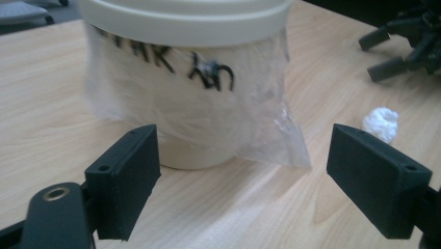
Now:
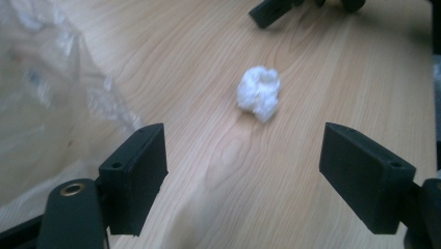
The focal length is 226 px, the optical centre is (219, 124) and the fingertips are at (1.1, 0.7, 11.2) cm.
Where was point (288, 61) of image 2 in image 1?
[398, 109]
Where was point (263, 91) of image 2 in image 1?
[388, 124]
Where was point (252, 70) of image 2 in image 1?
[379, 108]
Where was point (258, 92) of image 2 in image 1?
[384, 124]
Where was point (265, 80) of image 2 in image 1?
[389, 117]
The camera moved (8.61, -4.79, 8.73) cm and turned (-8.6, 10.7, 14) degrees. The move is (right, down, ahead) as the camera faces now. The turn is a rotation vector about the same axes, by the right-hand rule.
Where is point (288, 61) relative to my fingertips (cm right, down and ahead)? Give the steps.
Same point in image 1: (398, 109)
Lens distortion: small
Corrected for the turn = (398, 109) rotated by (8.6, -10.7, -14) degrees = (331, 43)
Parallax in x = 331 - 288 = 43 px
Pixels from centre = 331 - 219 = 112 px
Depth = (focal length * move right - pixels from centre * move ahead) / parallax = (226 * 8.61 - 112 * 8.73) / 43 = (1945.86 - 977.76) / 43 = 968.1 / 43 = 22.5 cm
Right of the camera = (x - centre x) * depth / focal length = (288 - 219) * 22.5 / 226 = 6.9 cm
Down from the camera = (y - centre y) * depth / focal length = (61 - 124) * 22.5 / 226 = -6.3 cm
From the fingertips = (right, down, depth) - fingertips = (6.9, -6.3, 22.5) - (1.1, 0.7, 11.2) = (5.8, -7.0, 11.3) cm
Between the fingers? no
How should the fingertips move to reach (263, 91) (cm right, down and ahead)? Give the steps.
Same point in image 1: (388, 124)
Lens distortion: small
Corrected for the turn = (388, 124) rotated by (8.6, -10.7, -14) degrees = (325, 59)
Parallax in x = 325 - 263 = 62 px
Pixels from centre = 325 - 219 = 106 px
Depth = (focal length * move right - pixels from centre * move ahead) / parallax = (226 * 8.61 - 106 * 8.73) / 62 = (1945.86 - 925.38) / 62 = 1020.48 / 62 = 16.5 cm
Right of the camera = (x - centre x) * depth / focal length = (263 - 219) * 16.5 / 226 = 3.2 cm
Down from the camera = (y - centre y) * depth / focal length = (91 - 124) * 16.5 / 226 = -2.4 cm
From the fingertips = (right, down, depth) - fingertips = (3.2, -2.4, 16.5) - (1.1, 0.7, 11.2) = (2.1, -3.1, 5.3) cm
Between the fingers? no
